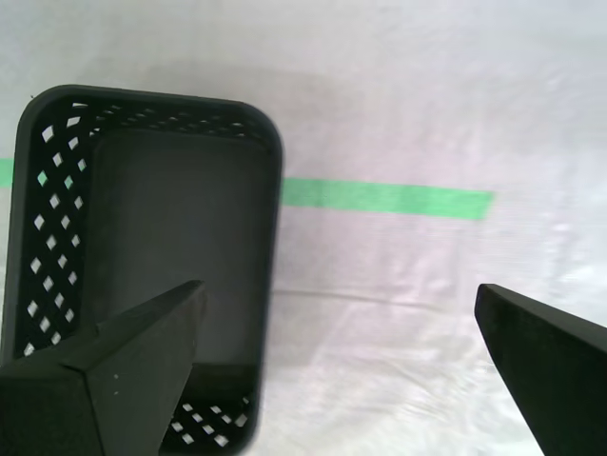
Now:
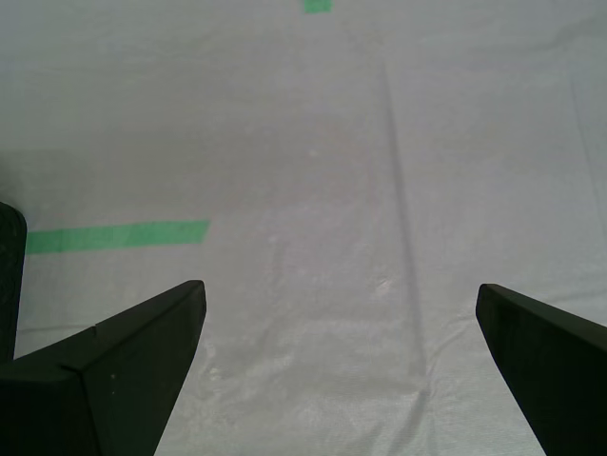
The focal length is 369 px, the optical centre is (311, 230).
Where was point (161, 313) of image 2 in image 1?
on the gripper
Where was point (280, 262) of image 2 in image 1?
[566, 256]
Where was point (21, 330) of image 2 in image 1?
[273, 291]
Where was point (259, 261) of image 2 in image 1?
[543, 251]
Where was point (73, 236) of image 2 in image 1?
[334, 190]
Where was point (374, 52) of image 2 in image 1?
out of view
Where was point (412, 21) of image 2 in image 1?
out of view
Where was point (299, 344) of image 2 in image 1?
hidden
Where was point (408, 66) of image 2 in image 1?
out of view
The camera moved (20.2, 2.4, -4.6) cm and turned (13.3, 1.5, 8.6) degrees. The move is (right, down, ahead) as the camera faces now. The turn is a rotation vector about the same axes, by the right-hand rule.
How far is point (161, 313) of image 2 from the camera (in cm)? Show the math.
Same point in image 1: it moves with the camera, so can't triangulate
Depth ~ 8.0 cm
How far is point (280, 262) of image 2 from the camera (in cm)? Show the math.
Same point in image 1: (566, 256)
Lens distortion: small
With the camera's turn undone = (566, 256) rotated by (-13.3, -1.5, -8.6) degrees = (567, 304)
Shift in x = 567 - 280 = 287 px
Pixels from centre = 567 - 311 = 256 px
Depth = (focal length * move right - pixels from centre * move ahead) / shift = (369 * 20.2 - 256 * (-4.6)) / 287 = (7453.8 - (-1177.6)) / 287 = 8631.4 / 287 = 30.1 cm
